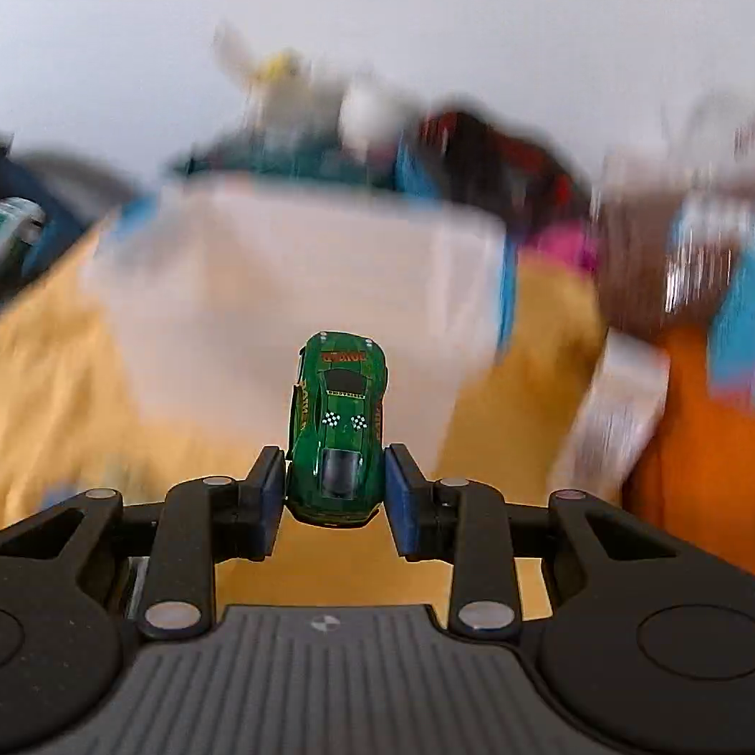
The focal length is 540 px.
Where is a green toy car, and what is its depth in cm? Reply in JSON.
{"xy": [339, 426], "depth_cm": 12.6}
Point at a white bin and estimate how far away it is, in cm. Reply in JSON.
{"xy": [310, 276], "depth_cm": 43.1}
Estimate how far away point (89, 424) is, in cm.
37.0
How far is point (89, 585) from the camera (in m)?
0.063
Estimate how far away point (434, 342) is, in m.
0.261
